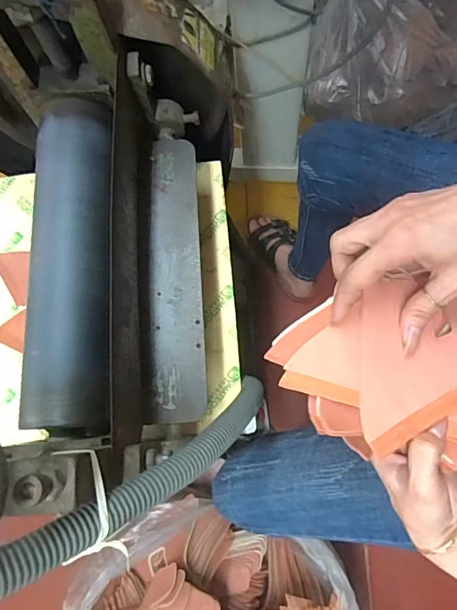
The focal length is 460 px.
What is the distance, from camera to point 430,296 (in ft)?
1.017

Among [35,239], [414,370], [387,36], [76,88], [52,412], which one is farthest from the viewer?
[387,36]

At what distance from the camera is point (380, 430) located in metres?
0.309

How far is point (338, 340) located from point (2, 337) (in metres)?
0.406

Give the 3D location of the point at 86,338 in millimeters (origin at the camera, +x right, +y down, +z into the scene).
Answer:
(-117, 28, 383)

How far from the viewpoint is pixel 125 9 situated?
0.413m

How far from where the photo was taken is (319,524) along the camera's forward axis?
1.504 feet

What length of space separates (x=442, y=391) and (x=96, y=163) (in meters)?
0.349

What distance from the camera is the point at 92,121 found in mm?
426

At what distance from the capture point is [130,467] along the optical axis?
0.339 m

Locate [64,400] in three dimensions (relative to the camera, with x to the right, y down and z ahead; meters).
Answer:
(-0.128, 0.074, 0.361)

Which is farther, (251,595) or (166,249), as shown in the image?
(251,595)

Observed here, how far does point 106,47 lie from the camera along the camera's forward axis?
1.290 feet

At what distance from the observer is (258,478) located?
493 millimetres

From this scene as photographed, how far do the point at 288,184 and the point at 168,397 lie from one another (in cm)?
79.1

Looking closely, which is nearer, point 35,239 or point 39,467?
point 39,467

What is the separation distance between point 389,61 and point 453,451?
683mm

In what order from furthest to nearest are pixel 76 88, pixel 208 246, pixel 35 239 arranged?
pixel 208 246 > pixel 76 88 > pixel 35 239

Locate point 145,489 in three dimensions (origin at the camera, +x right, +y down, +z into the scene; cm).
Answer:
(-5.5, 12.2, 30.5)

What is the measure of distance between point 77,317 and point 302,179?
0.410 metres

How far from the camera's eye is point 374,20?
0.753 metres

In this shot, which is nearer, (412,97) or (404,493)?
(404,493)

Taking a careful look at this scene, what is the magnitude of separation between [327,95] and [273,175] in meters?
0.244
